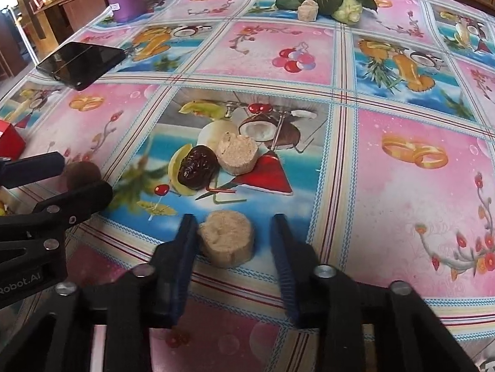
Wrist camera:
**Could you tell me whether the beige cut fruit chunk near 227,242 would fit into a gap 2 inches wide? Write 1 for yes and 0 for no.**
1

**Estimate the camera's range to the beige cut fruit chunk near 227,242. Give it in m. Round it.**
0.11 meters

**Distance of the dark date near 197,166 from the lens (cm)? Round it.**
14 centimeters

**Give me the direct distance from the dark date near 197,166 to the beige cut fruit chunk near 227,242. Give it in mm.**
48 millimeters

